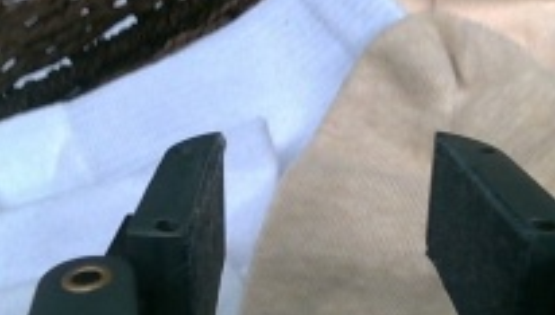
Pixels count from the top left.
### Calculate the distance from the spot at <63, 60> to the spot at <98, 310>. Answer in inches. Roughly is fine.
5 in

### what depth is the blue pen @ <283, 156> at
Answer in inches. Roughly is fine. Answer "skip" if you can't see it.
skip

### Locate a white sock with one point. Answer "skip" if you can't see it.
<101, 149>

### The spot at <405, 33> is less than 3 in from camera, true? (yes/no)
no

